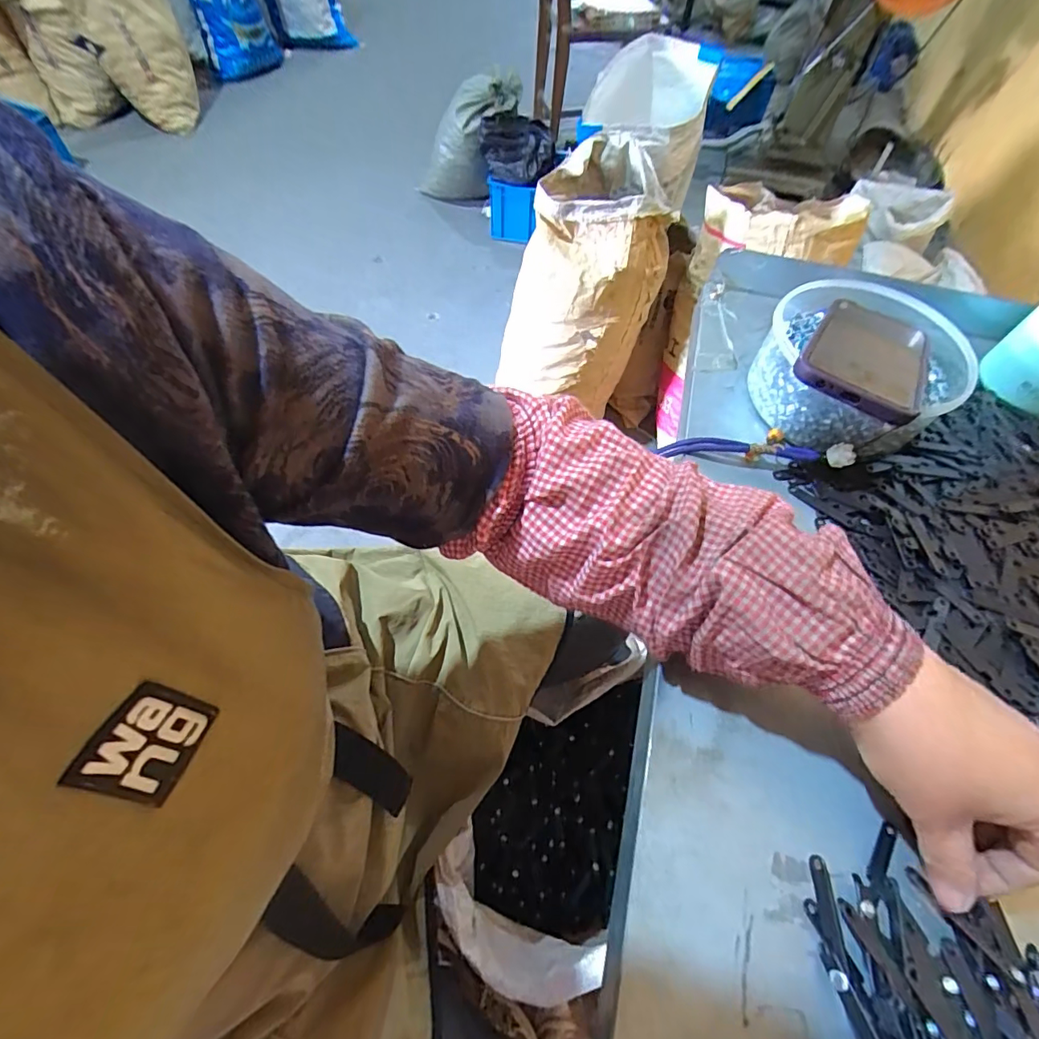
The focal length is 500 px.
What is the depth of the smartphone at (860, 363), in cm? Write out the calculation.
Opposite edges: (800, 351), (920, 409)
Physical size across the line of sight ≈ 10.2 cm
Apparent size = sqrt((920 - 800)^2 + (409 - 351)^2) = 133 px
Distance from the camera = focal length * physical size / apparent size = 500 * 10.2 / 133 = 38.3 cm
